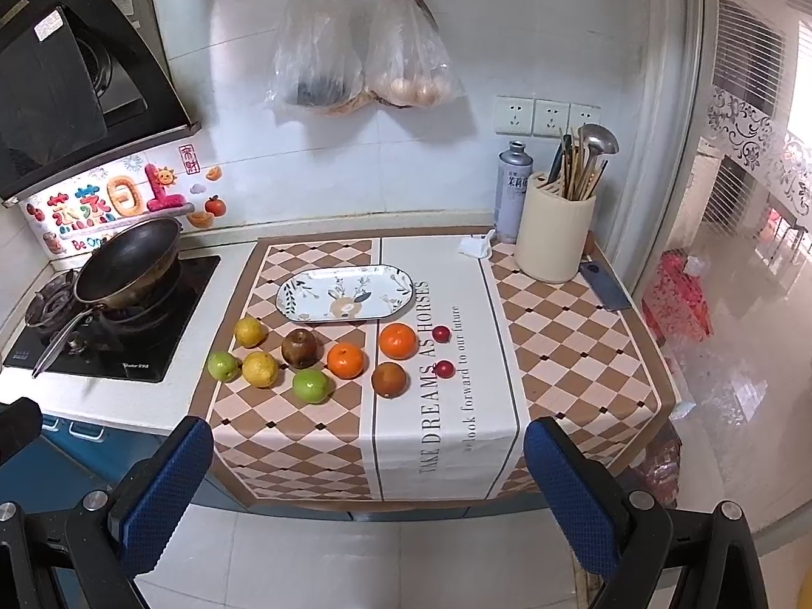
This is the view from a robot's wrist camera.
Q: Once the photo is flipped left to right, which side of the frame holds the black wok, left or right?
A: right
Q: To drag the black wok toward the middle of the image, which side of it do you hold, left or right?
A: right
